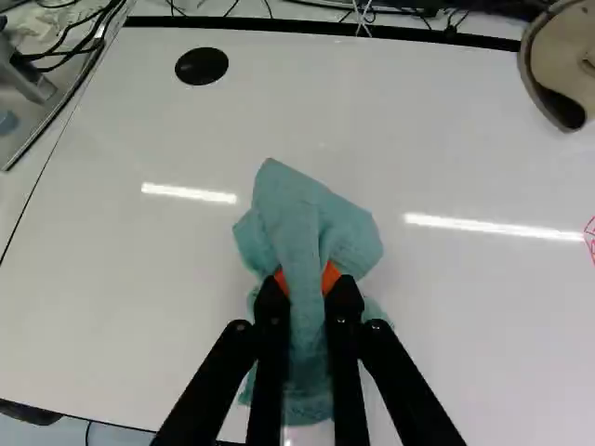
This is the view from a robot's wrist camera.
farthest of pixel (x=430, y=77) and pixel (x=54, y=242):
pixel (x=430, y=77)
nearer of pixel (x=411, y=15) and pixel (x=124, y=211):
pixel (x=124, y=211)
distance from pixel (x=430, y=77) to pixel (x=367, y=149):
0.186m
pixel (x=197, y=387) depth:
0.093m
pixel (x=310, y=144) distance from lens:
0.323m
